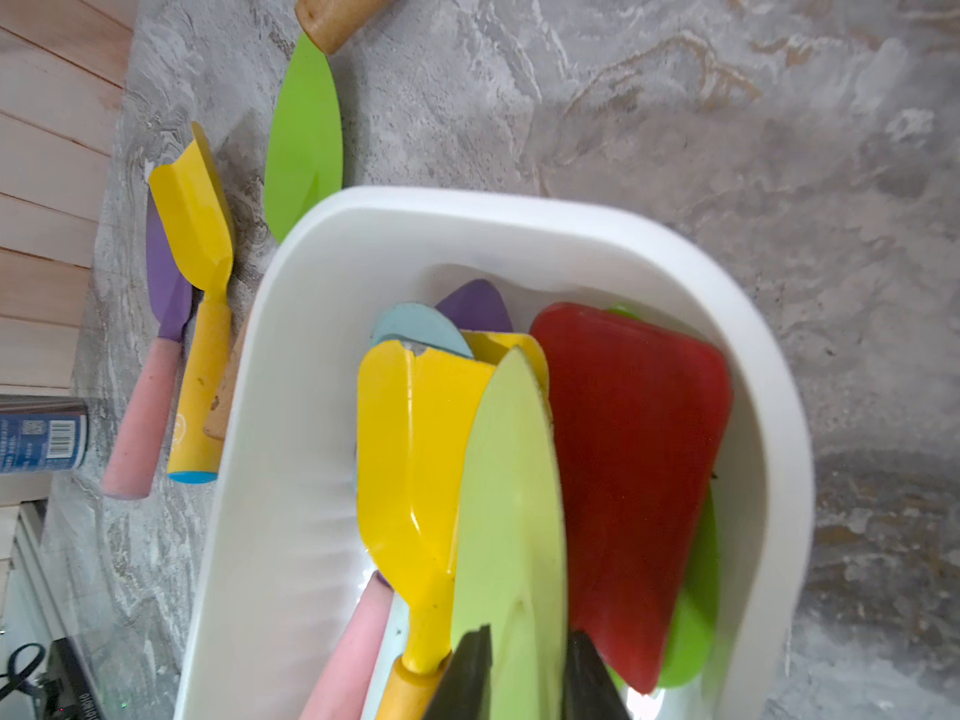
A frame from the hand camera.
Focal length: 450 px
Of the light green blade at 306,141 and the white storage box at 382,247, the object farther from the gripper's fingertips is the light green blade.
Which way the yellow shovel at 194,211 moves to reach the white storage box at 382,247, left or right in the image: right.
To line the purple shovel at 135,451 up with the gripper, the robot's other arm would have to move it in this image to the right.
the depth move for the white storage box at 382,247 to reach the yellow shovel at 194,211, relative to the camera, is farther
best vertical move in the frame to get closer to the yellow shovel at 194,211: up
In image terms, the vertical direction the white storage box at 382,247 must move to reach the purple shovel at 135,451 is down.
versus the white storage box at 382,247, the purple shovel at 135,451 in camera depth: farther
